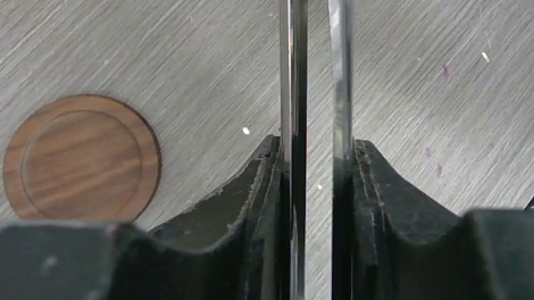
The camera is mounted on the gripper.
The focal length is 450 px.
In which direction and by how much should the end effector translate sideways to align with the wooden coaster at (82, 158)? 14.7 cm to the left
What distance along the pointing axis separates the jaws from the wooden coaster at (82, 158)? roughly 6.4 cm
